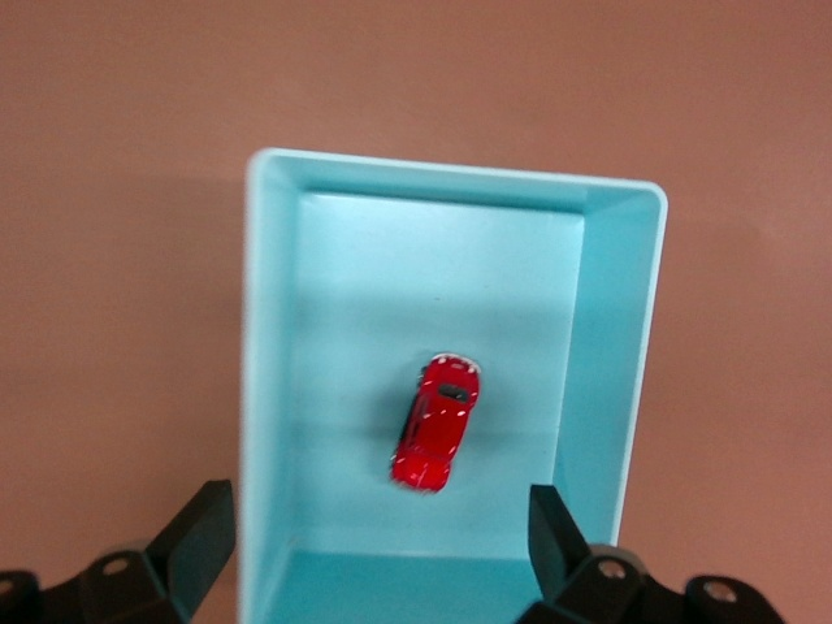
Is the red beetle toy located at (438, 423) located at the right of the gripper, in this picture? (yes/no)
Yes.
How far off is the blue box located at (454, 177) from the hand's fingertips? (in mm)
200
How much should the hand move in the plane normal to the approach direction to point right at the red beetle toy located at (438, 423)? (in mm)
26 to the right, 39 down
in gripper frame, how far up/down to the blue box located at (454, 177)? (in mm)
125 up
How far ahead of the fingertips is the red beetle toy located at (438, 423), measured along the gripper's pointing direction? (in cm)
18.6
